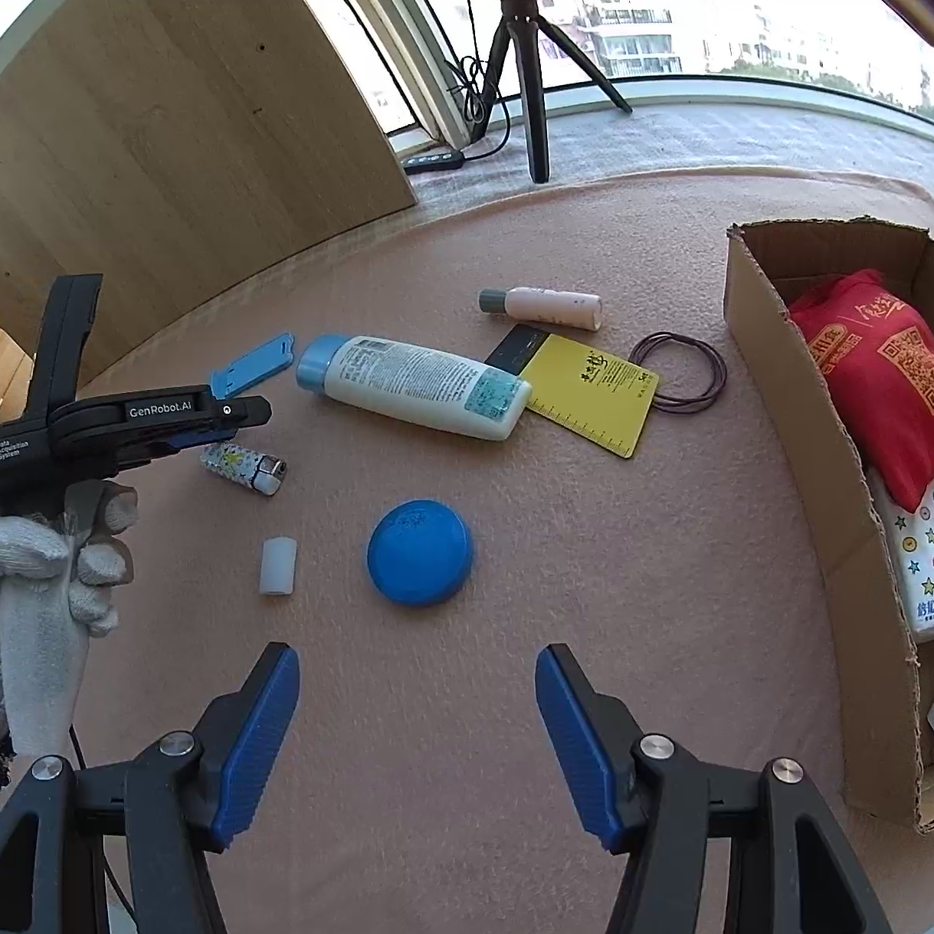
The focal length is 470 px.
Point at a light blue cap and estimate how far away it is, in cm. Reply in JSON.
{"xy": [319, 363], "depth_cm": 26.6}
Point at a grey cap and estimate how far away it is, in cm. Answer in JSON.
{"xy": [493, 302], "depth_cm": 25.1}
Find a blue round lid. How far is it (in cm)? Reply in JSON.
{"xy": [420, 552], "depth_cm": 21.2}
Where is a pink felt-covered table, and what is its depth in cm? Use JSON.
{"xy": [566, 611], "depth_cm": 19.1}
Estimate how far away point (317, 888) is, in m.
0.183
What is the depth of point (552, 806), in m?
0.163
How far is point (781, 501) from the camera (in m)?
0.164
